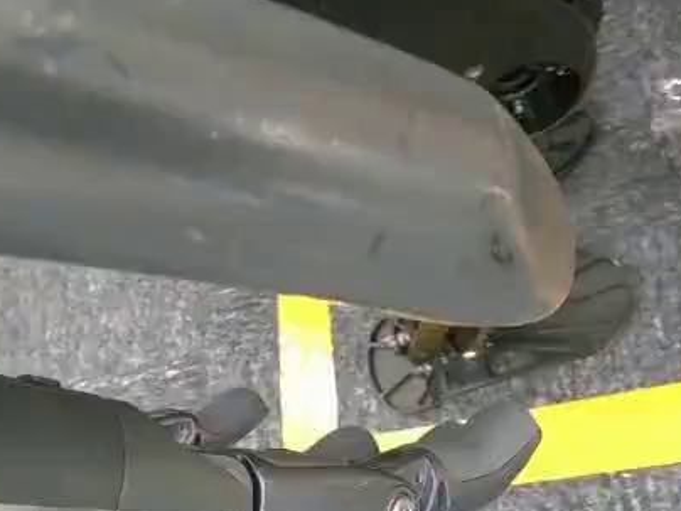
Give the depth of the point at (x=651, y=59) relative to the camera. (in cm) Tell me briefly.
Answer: The point at (x=651, y=59) sits 67.5 cm from the camera.
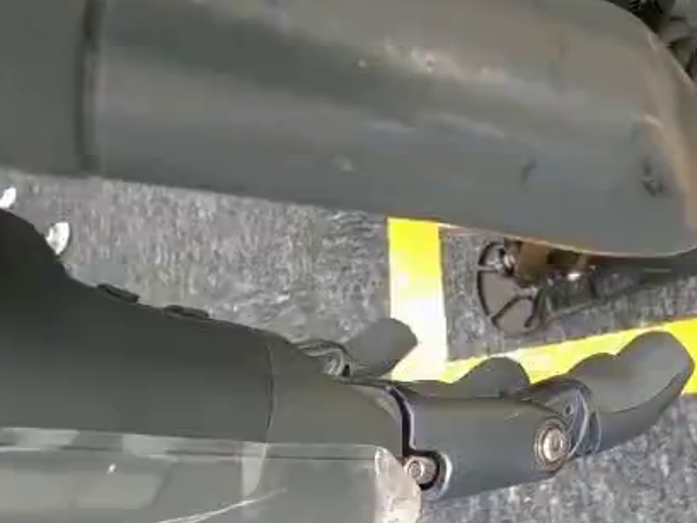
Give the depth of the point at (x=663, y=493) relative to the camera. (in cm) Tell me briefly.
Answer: The point at (x=663, y=493) sits 56.8 cm from the camera.
